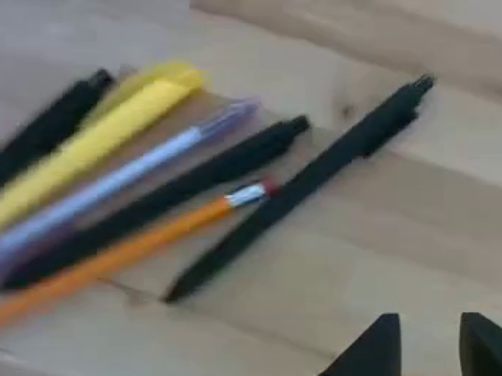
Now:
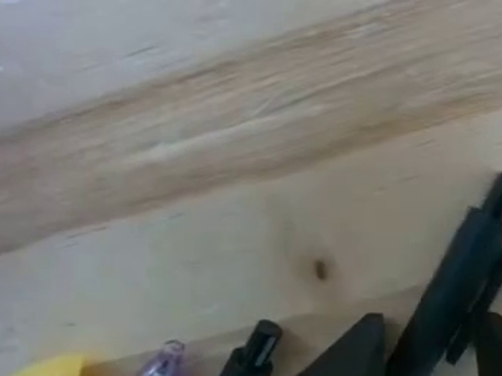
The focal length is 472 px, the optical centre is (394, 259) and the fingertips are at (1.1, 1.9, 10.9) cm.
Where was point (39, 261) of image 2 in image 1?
[218, 24]
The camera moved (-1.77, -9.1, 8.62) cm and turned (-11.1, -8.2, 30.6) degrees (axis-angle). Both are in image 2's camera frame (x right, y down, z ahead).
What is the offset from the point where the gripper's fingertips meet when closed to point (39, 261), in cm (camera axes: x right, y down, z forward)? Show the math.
Same point in image 1: (218, 24)
Lens distortion: small
With the camera's turn undone = (218, 24) rotated by (11.1, 8.2, -30.6) degrees = (155, 36)
Disparity in y = 36 − 261 = -225 px
Pixels from centre = 36 − 259 = -223 px
Depth = (focal length × move down − pixels from centre × move ahead) ÷ disparity = (472 × (-9.1) − (-223) × 8.62) ÷ (-225) = (-4295.2 − (-1922.26)) ÷ (-225) = -2372.94 ÷ (-225) = 10.5 cm
Right of the camera = (x − centre x) × depth ÷ focal length = (39 − 394) × 10.5 ÷ 472 = -7.9 cm
Down from the camera = (y − centre y) × depth ÷ focal length = (261 − 259) × 10.5 ÷ 472 = 0.0 cm
Offset = (right, down, depth) − fingertips = (-7.9, 0.0, 10.5) − (1.1, 1.9, 10.9) = (-9.0, -1.9, -0.4) cm
Would the fingertips close on that exact spot? no
